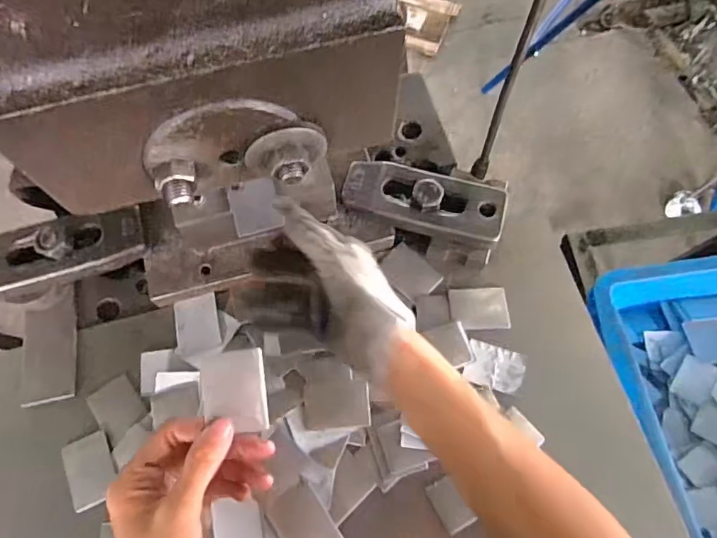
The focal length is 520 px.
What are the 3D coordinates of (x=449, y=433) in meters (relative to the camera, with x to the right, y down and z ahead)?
(0.054, 0.097, 0.310)

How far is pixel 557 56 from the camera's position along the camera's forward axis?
1.552 meters

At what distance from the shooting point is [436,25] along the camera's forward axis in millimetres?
1584

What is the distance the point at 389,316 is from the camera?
313 millimetres

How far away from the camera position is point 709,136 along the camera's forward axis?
1489mm

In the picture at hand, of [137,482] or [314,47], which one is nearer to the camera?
[314,47]

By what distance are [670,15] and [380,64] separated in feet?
6.127

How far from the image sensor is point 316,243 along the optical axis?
0.340 m

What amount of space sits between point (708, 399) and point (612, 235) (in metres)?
0.254

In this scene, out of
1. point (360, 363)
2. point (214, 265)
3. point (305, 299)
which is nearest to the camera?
point (360, 363)

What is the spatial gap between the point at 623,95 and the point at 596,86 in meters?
0.080

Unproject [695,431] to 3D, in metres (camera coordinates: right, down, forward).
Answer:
(0.343, 0.165, 0.532)

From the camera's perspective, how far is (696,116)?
4.890 ft

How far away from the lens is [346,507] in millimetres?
380

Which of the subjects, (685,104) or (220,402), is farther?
(685,104)

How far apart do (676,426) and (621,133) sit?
1.118m

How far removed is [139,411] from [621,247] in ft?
3.930

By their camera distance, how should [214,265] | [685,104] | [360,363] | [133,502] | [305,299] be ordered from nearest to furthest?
[133,502] → [360,363] → [305,299] → [214,265] → [685,104]

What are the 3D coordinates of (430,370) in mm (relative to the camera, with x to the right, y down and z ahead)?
(43, 60, 309)

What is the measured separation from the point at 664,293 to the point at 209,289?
505mm

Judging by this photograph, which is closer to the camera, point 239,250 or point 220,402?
point 220,402

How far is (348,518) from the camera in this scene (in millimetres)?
378

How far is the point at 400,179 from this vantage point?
0.428 meters
